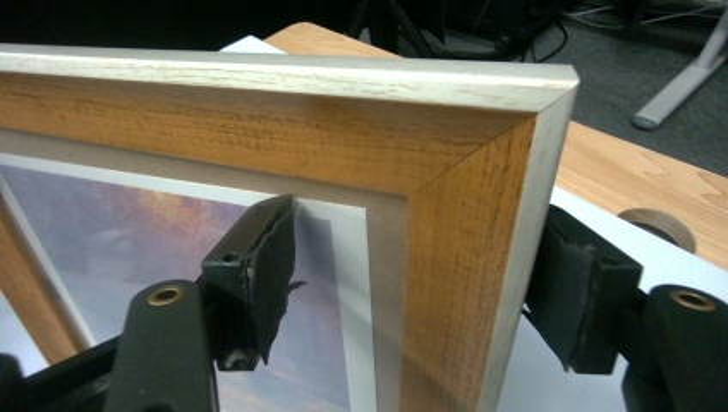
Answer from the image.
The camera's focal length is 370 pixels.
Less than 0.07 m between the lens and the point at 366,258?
No
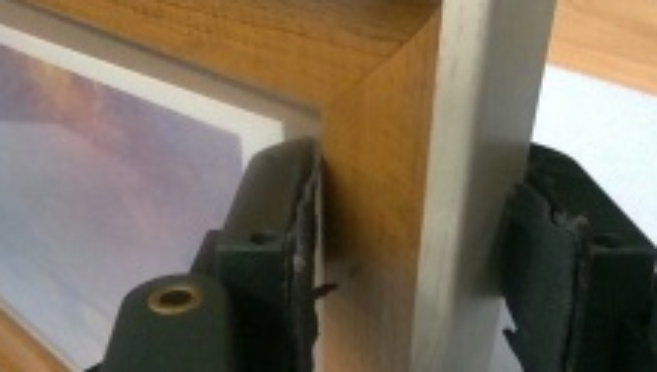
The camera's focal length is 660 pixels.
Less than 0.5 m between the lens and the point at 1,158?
Yes
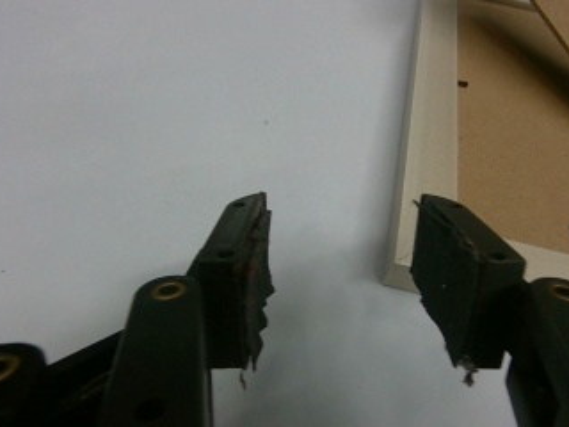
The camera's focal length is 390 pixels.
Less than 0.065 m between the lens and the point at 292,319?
No
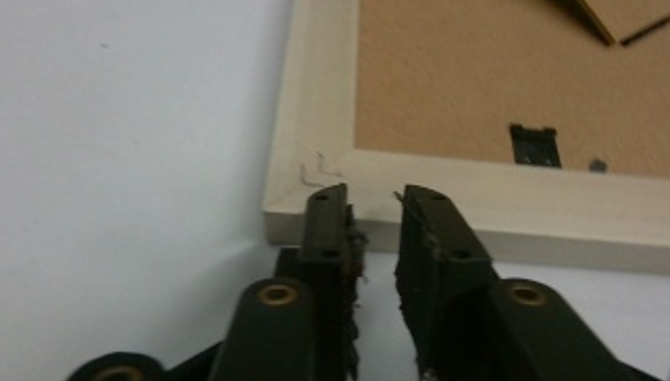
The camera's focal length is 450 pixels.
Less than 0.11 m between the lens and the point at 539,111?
No
